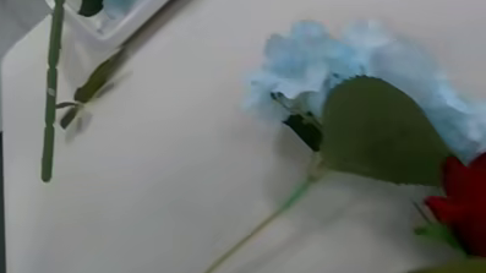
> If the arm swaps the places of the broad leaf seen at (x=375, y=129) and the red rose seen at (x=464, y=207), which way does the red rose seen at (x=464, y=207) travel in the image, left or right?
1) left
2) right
1
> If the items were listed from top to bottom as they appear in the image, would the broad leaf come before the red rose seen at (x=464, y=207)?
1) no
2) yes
2
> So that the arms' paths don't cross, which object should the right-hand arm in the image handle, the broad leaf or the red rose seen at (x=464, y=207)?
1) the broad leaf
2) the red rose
2
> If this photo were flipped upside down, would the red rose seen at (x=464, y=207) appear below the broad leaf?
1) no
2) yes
1
